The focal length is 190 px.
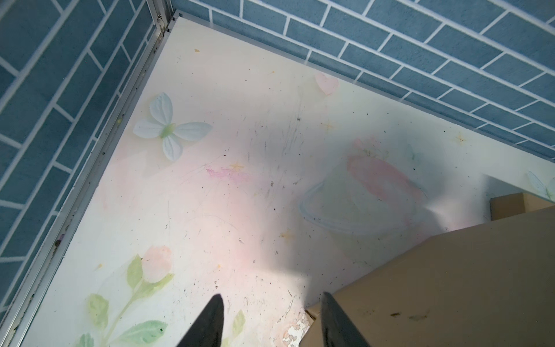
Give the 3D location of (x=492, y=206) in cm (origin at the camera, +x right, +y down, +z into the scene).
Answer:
(47.8, 3.3, 41.6)

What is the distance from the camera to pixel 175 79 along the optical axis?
1.146 ft

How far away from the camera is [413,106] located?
18.46 inches

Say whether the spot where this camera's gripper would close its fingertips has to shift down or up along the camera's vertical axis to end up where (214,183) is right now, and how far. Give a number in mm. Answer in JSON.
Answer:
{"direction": "up", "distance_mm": 60}

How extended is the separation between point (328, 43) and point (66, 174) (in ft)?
1.70

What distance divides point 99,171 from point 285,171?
293mm

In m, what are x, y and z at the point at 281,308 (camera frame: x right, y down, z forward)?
(0.018, 0.165, 0.292)

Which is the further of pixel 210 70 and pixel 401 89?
pixel 401 89

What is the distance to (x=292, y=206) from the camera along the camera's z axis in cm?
33.4

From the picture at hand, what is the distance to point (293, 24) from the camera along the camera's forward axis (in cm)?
38.6

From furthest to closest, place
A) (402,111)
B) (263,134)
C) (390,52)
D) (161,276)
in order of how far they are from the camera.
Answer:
(402,111) → (390,52) → (263,134) → (161,276)

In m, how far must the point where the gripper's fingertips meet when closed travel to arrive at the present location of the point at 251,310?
0.22

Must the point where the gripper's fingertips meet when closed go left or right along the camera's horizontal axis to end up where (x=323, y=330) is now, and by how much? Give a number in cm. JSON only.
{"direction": "right", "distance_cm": 2.5}

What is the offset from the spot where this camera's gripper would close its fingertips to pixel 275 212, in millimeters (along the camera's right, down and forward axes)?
(10, -14, 231)

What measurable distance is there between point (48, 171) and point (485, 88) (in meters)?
0.79

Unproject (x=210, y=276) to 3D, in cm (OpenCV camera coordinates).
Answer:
(-8.6, 11.8, 28.5)

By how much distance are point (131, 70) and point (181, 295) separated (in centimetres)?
40.5

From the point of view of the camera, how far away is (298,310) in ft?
0.97

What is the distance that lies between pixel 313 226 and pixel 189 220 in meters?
0.20

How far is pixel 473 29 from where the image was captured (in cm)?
32.5

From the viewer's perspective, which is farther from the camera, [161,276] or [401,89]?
[401,89]

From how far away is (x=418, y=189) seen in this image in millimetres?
394

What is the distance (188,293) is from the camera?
0.900ft

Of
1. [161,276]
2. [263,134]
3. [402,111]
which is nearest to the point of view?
[161,276]

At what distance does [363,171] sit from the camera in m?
0.38

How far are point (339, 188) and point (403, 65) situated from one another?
286mm

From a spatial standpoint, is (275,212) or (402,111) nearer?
(275,212)
